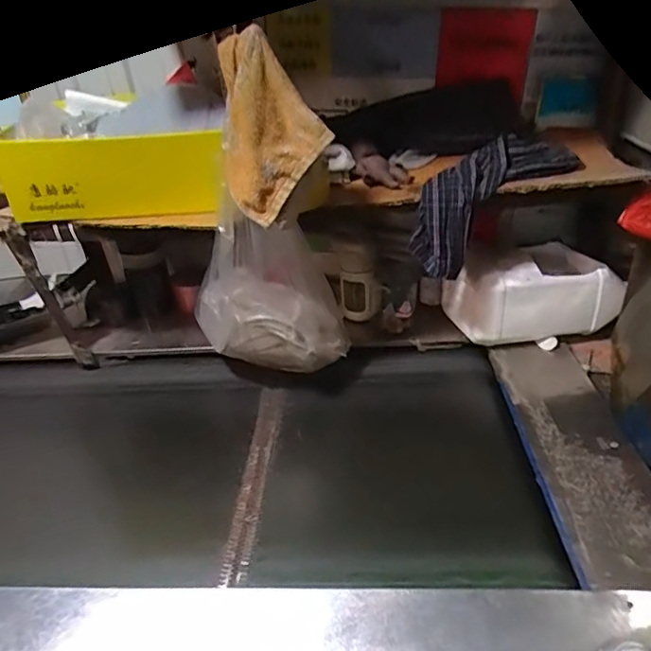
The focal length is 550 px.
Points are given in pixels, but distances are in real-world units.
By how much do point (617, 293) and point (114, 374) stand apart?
2.862 ft

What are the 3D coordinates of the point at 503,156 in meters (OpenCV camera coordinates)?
(0.285, -0.270, 0.880)

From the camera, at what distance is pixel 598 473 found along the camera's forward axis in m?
0.67

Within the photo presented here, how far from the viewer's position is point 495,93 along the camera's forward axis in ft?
3.42

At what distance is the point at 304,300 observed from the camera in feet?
2.77

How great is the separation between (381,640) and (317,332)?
458 millimetres

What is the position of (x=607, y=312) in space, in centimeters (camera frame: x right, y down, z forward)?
(47.7, -2.2, 92.9)

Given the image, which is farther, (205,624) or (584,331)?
(584,331)

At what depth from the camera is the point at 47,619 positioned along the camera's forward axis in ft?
1.75

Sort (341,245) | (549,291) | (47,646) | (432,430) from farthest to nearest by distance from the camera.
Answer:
1. (341,245)
2. (549,291)
3. (432,430)
4. (47,646)

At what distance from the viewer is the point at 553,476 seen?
676 millimetres

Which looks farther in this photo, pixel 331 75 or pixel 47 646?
pixel 331 75

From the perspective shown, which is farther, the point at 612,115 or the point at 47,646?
the point at 612,115

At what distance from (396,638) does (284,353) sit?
431mm

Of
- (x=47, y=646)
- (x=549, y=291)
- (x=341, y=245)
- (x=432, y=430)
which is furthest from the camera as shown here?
(x=341, y=245)

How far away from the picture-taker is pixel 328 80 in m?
1.03

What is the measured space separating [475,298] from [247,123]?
46.6 cm

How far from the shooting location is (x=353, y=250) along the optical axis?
1.04 meters

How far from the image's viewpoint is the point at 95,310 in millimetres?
1125

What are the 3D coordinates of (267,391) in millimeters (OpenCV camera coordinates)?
(-95, 107, 894)

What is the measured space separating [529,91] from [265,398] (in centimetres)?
70.7

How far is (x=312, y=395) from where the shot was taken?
87.8 centimetres

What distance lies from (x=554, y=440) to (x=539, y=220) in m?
0.52
